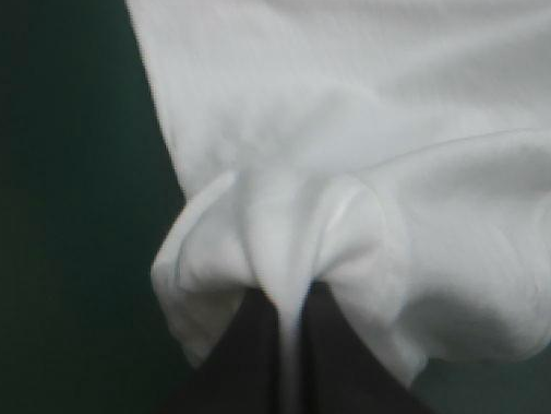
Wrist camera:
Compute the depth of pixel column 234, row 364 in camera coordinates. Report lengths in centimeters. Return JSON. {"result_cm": 8}
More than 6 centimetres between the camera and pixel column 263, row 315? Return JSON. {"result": true}
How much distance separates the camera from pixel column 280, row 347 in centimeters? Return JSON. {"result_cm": 10}
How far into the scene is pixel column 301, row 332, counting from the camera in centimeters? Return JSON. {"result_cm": 10}
